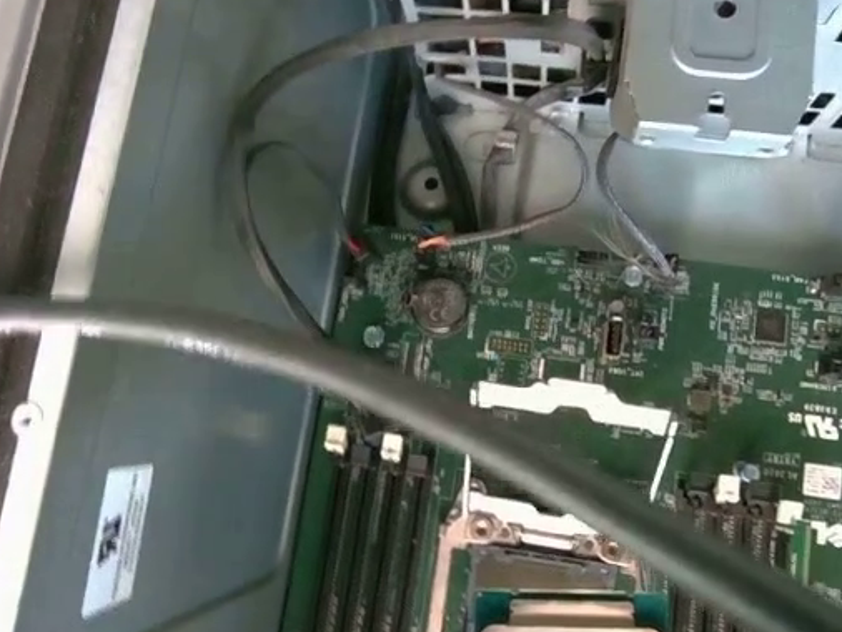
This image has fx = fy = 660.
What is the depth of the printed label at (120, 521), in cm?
13.8
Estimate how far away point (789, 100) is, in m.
0.169
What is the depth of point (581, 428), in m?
0.242
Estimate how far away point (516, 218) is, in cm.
27.3
